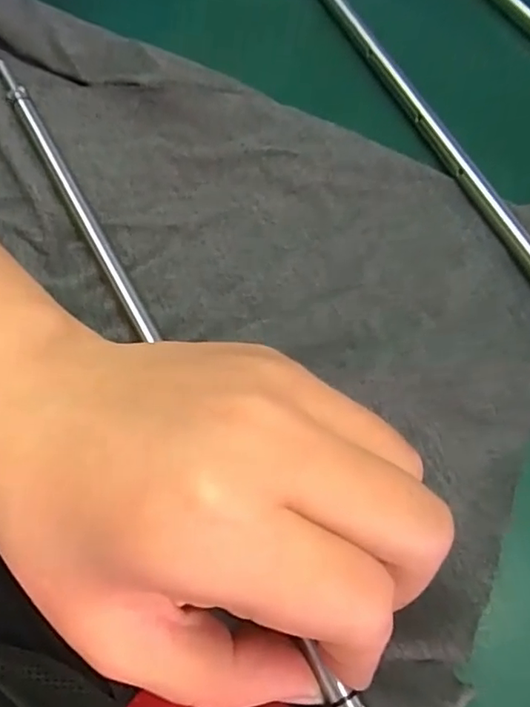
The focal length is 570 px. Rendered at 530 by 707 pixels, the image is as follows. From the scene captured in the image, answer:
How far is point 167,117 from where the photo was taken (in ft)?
0.721

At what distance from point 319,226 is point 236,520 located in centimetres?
12.8

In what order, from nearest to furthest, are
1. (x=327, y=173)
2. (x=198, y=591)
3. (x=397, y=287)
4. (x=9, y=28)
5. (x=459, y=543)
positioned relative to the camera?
(x=198, y=591), (x=459, y=543), (x=397, y=287), (x=327, y=173), (x=9, y=28)

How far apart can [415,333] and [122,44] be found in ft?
0.535

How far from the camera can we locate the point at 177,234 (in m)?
0.203

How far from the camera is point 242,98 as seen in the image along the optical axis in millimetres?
218

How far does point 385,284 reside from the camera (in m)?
0.189

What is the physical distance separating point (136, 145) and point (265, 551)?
0.172m

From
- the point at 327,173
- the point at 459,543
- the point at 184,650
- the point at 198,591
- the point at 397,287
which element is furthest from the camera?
the point at 327,173

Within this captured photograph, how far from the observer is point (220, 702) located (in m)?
0.130

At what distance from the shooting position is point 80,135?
226mm

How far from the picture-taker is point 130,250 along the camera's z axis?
202mm

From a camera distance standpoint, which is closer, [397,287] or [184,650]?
[184,650]

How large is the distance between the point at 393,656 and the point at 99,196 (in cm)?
17.9

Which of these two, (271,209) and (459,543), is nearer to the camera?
(459,543)

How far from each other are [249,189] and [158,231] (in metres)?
0.037

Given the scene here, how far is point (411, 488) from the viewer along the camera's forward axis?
0.113m

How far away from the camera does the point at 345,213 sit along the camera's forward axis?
0.665 ft

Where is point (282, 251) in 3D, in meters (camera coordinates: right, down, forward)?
(0.006, -0.035, 0.198)

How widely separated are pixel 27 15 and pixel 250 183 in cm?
11.5

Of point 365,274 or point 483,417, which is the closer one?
point 483,417

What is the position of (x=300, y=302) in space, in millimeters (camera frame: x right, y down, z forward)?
(12, -17, 191)

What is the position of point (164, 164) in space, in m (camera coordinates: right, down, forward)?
(-0.036, -0.069, 0.215)
